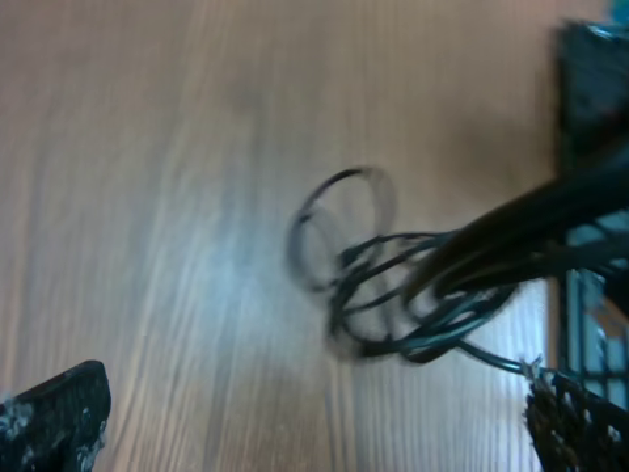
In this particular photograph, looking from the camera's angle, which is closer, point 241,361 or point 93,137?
point 241,361

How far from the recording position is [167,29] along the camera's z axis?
420 millimetres

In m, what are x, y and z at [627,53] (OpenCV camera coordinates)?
(0.311, -0.182, 0.411)

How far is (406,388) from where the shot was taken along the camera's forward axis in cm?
36.0

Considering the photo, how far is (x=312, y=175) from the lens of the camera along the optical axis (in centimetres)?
39.5

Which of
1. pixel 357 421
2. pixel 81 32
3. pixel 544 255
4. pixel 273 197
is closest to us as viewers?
pixel 544 255

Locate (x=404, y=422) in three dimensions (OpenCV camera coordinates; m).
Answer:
(0.076, 0.157, 0.355)

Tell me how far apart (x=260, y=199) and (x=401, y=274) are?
14.4cm

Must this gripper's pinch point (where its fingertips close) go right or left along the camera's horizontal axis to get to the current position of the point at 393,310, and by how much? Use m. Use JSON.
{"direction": "right", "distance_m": 0.068}

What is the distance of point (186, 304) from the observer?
1.204 ft

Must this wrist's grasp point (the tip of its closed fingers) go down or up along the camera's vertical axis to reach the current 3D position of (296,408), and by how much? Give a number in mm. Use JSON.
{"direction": "down", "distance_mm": 109}

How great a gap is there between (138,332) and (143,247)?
0.07m

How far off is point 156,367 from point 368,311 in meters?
0.18

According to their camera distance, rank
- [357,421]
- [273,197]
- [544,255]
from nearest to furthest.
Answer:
[544,255], [357,421], [273,197]

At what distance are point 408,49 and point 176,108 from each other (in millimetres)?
236

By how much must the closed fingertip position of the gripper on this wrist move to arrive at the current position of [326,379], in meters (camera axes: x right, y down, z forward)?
(0.009, 0.087, 0.264)

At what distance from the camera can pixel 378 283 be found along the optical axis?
1.239 feet

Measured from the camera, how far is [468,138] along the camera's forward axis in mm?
410

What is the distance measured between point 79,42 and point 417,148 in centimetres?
34.0

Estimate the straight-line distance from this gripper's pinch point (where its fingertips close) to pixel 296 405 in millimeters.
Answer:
281

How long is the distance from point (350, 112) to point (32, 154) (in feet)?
0.96

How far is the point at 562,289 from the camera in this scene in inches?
14.81

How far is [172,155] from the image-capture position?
1.291 feet

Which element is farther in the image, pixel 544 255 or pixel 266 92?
pixel 266 92

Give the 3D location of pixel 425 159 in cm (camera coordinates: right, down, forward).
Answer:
(10.6, -7.3, 40.3)

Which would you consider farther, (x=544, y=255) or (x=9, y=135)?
(x=9, y=135)

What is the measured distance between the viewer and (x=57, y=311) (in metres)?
0.36
